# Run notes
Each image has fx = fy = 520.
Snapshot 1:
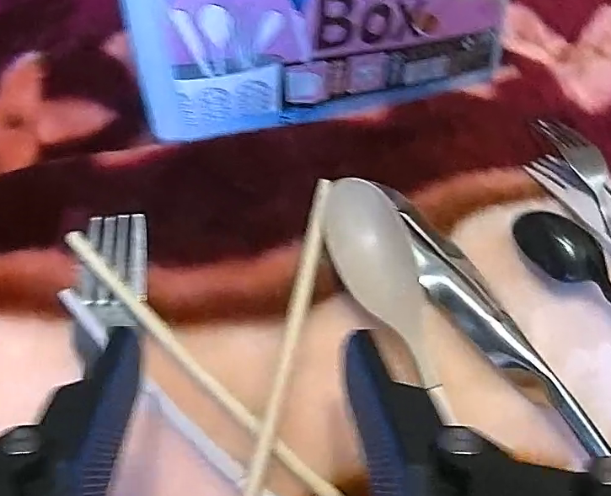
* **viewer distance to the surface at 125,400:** 10.6 cm
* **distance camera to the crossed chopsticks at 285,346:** 15.8 cm
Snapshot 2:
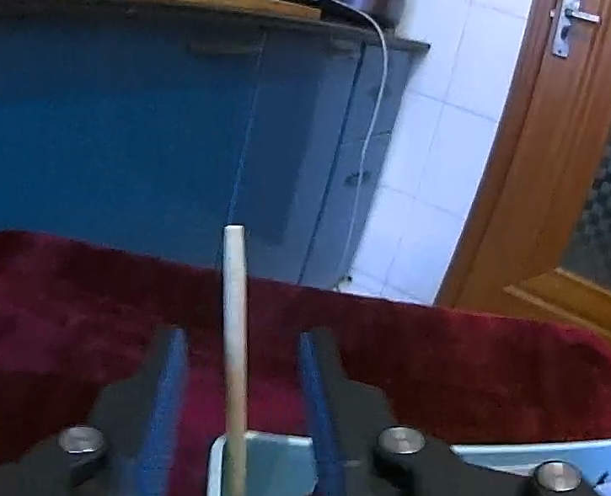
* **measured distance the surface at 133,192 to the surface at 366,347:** 39.0 cm
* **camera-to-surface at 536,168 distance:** 130.3 cm
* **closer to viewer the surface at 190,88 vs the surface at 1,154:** the surface at 1,154
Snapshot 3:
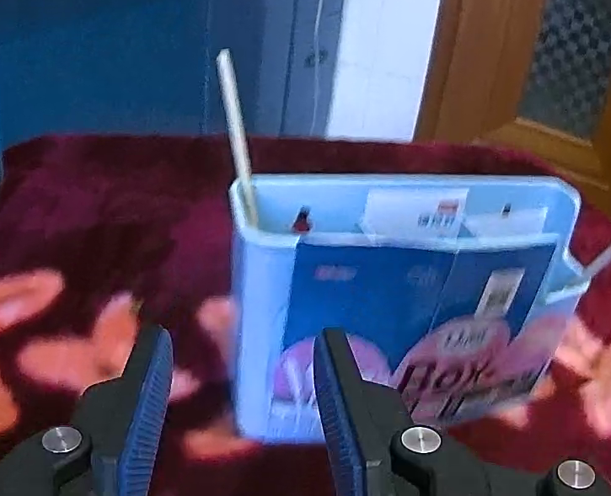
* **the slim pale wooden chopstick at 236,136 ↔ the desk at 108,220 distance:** 19.0 cm
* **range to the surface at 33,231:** 34.7 cm
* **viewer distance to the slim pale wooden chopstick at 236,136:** 22.8 cm
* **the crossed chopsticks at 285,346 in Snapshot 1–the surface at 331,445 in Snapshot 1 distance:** 3.4 cm
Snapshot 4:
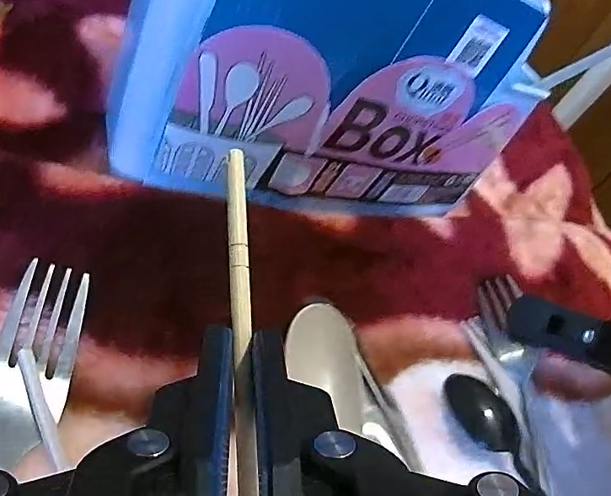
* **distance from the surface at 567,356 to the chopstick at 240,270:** 15.0 cm
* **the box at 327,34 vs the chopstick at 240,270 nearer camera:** the chopstick
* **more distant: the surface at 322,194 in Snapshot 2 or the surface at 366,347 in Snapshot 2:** the surface at 322,194 in Snapshot 2
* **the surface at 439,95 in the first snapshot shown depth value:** 24.1 cm
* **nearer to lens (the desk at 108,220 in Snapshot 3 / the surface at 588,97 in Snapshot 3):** the desk at 108,220 in Snapshot 3
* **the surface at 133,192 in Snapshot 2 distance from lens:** 62.9 cm
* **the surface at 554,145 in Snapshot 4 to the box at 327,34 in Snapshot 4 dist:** 32.7 cm
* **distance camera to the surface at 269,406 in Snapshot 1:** 14.6 cm
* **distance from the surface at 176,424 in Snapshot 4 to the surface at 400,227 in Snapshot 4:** 17.5 cm
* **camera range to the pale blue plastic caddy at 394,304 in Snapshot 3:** 21.2 cm
